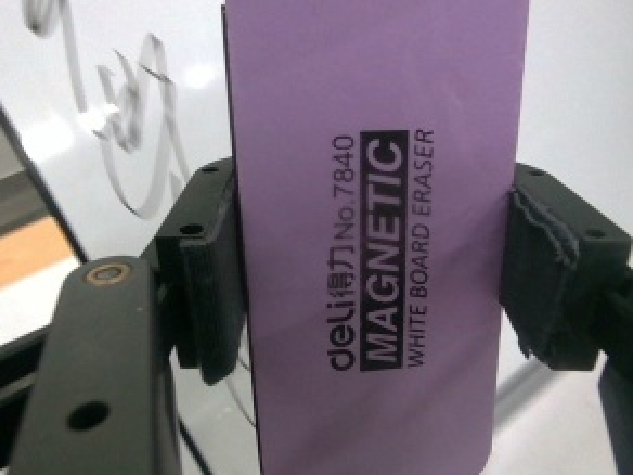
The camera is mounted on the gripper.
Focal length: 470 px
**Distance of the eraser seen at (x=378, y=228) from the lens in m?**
0.096

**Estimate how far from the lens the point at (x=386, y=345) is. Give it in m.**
0.101

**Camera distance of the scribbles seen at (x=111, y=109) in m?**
0.179

